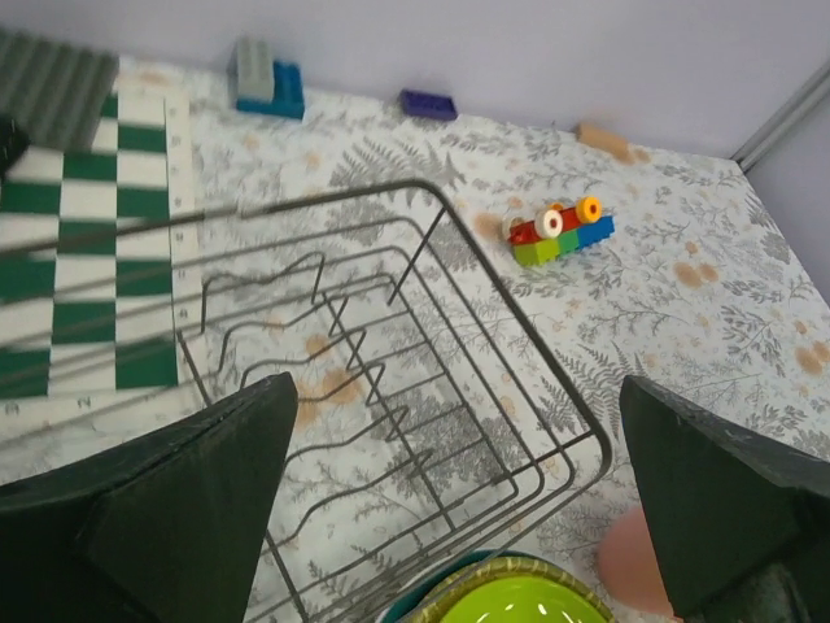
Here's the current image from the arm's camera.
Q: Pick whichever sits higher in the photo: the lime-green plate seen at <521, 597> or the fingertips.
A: the fingertips
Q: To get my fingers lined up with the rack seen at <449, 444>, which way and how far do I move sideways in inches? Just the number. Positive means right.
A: -0.3
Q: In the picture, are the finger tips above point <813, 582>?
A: yes
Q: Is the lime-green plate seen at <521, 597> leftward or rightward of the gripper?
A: right
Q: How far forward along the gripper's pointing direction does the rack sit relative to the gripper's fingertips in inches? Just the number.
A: 4.9
